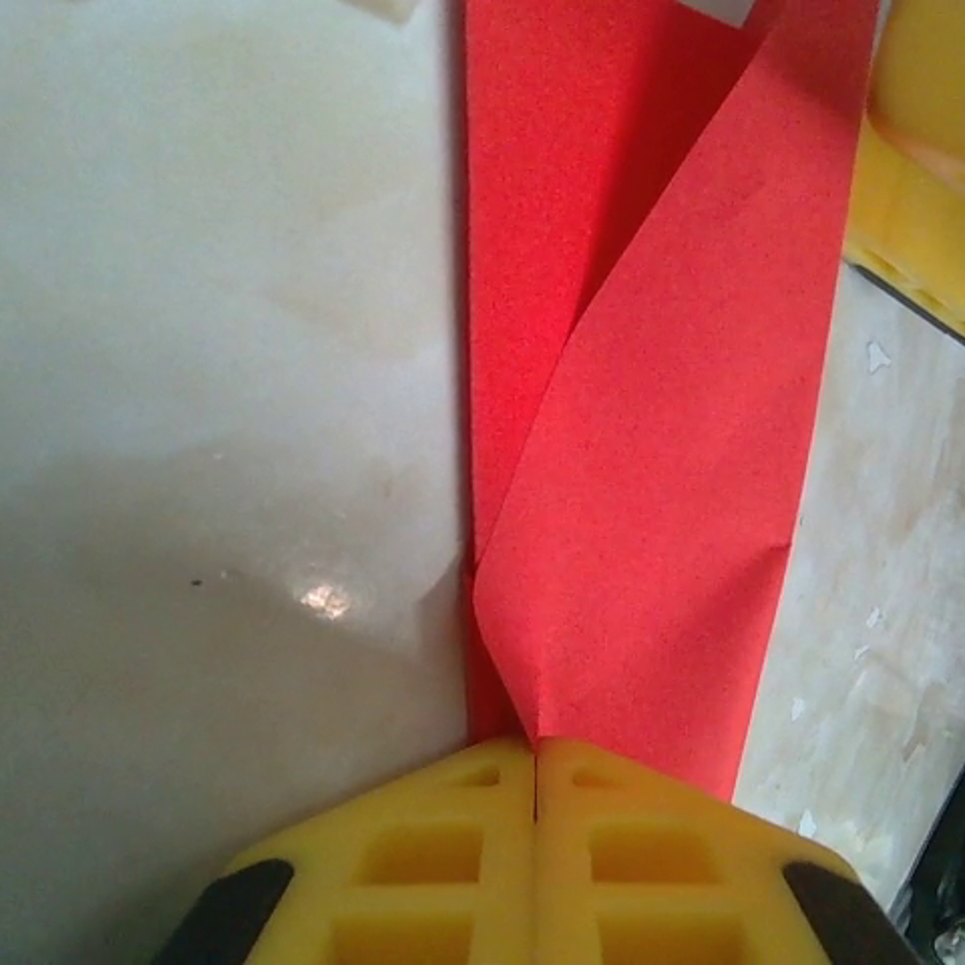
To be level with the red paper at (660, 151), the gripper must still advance 1.3 in.
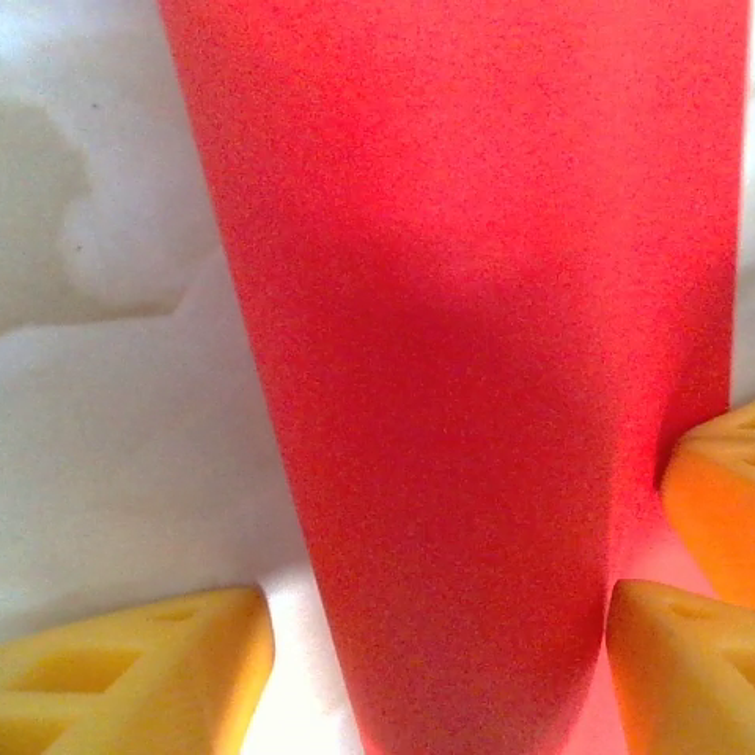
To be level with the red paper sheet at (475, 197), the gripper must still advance 0.6 in.
